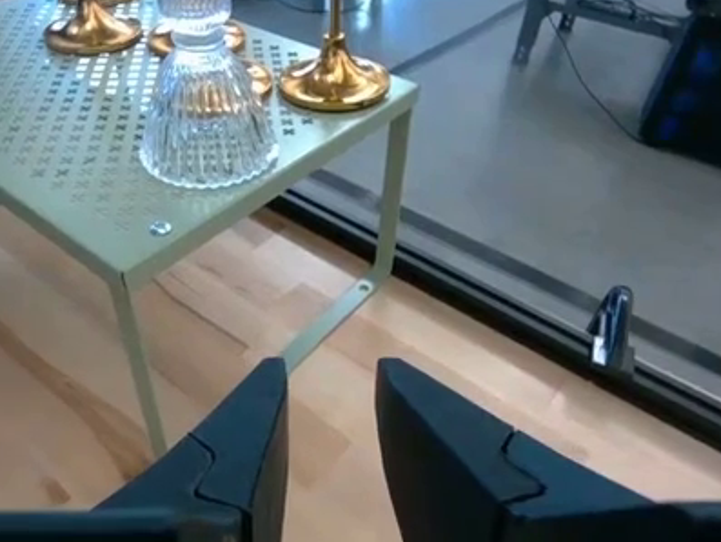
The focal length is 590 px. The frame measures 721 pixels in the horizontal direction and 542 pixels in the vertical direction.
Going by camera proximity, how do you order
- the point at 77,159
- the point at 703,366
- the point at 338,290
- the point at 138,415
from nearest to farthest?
the point at 77,159 < the point at 138,415 < the point at 338,290 < the point at 703,366

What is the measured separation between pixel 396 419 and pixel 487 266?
5.818ft

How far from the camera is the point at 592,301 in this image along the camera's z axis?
1759 mm

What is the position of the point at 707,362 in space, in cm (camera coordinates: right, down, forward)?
(88.5, 23.8, 161.9)

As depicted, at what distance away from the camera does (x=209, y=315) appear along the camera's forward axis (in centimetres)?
41.4

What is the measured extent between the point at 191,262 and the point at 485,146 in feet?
6.75

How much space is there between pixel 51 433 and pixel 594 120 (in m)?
2.61

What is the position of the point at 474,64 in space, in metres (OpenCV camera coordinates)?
(0.533, -0.979, 2.919)

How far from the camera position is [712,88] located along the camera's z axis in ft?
7.30

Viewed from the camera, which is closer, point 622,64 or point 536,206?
point 536,206

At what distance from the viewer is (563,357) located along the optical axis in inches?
16.35

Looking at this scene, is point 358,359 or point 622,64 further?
point 622,64

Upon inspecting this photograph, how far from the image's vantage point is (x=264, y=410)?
0.08 meters

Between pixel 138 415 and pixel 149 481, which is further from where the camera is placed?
pixel 138 415

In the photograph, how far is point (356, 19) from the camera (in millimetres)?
3241

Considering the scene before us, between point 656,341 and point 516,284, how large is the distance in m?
0.38

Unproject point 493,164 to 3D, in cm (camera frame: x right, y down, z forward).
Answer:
(48.0, -39.0, 226.4)

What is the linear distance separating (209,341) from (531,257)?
1.61 m

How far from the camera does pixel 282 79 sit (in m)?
0.35

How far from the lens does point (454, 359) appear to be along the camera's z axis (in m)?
0.41

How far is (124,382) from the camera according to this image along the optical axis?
14.26 inches

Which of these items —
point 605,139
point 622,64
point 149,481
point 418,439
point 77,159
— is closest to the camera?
point 149,481

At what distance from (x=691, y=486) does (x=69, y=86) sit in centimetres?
43.4
